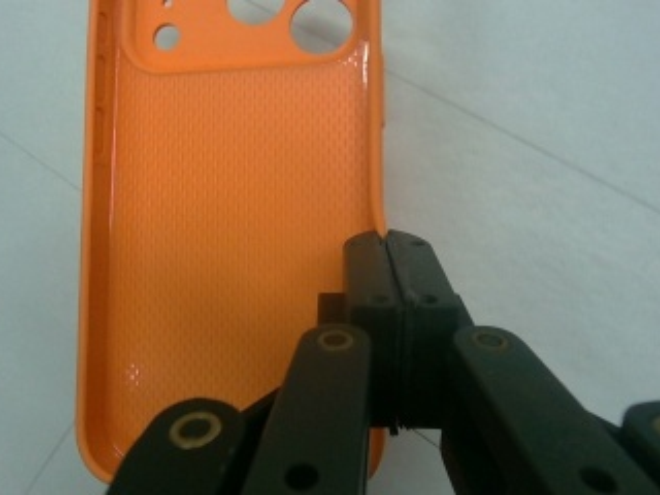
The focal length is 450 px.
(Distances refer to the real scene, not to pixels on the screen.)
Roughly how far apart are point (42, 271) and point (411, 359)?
0.467 feet

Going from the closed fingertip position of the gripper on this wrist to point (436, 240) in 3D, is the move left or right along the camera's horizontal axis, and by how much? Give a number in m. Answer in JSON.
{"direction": "right", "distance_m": 0.021}

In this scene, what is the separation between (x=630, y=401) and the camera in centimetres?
12.1

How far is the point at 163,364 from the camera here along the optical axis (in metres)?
0.13

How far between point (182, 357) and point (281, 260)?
0.04 metres

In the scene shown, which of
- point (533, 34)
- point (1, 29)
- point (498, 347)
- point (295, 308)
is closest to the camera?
point (498, 347)

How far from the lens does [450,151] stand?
0.14m

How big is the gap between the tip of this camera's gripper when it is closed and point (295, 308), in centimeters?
2.4

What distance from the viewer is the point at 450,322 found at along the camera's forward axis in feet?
0.26

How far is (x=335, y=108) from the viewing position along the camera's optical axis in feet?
0.40

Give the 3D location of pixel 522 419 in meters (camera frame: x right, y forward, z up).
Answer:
(0.024, 0.054, -0.021)

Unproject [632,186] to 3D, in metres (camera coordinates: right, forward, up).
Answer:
(0.090, 0.131, 0.018)

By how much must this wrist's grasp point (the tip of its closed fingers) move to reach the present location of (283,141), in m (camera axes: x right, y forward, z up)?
(-0.024, 0.011, 0.038)

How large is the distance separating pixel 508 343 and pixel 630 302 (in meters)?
0.08

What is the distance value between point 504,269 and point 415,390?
68mm

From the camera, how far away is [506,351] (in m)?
0.07

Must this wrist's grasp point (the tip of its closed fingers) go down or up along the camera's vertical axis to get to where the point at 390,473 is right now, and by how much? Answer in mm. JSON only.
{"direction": "down", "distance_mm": 57}

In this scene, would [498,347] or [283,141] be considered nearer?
[498,347]

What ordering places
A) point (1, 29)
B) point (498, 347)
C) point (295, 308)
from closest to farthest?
point (498, 347) → point (295, 308) → point (1, 29)

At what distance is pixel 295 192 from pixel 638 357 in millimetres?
106

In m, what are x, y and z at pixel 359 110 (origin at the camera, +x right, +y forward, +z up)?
(0.008, 0.119, 0.036)

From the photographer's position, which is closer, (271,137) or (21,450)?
(271,137)

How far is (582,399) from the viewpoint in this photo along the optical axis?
0.12m

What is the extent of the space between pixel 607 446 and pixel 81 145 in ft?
0.59

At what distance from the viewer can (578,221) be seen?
0.432 ft

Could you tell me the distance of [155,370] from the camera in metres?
0.13

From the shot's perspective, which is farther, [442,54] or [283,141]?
[442,54]
